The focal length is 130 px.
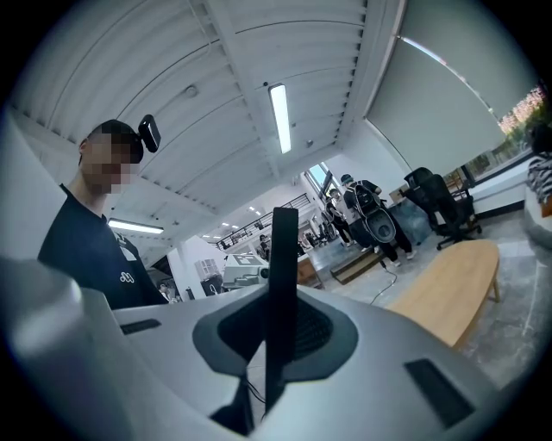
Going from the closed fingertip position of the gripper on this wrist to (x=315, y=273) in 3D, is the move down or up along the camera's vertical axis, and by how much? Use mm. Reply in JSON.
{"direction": "down", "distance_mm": 934}

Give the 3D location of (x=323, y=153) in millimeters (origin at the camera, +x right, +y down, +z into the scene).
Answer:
(1026, -1627, 2783)

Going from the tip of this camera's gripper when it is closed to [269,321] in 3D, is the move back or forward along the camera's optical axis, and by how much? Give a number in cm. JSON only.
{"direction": "back", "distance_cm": 2.6}

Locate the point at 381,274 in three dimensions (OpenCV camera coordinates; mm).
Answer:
(1453, 744, 1523)

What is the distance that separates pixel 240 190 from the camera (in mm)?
2796

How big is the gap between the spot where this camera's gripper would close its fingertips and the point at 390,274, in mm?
2085

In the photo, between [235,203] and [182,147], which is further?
[235,203]

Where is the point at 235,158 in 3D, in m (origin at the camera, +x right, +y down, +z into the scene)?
(-0.715, -1.028, 1.919)

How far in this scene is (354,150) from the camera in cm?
242.5

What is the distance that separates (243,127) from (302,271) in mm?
2533

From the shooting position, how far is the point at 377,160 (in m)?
2.046

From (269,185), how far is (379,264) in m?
2.615

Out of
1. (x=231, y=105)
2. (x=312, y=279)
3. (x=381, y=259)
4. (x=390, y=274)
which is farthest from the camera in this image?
(x=312, y=279)

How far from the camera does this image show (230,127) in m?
1.384

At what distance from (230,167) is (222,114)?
3.079 ft

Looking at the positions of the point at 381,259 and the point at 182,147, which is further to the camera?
the point at 381,259

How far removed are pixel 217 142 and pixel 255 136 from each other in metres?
0.564

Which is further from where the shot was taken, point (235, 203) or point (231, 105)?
point (235, 203)

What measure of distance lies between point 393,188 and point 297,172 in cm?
202.4

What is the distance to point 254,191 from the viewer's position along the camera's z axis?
2.846 m

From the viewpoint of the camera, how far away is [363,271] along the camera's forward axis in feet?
6.199

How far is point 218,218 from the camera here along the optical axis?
2.896 metres

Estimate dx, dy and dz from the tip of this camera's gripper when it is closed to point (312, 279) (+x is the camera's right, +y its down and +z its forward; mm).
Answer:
(635, 1055, 2272)

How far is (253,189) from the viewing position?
9.310 ft

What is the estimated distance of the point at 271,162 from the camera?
2.298 metres

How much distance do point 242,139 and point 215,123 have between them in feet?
1.567

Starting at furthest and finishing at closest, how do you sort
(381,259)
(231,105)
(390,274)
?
(381,259) → (390,274) → (231,105)
